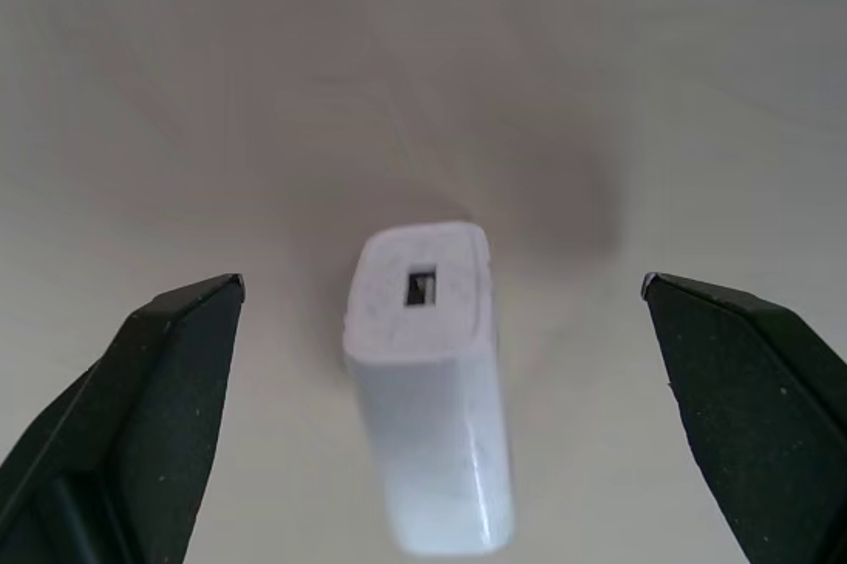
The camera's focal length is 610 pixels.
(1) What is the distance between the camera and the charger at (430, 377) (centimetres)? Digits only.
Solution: 9.5
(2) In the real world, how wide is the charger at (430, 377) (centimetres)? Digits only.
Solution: 2.3
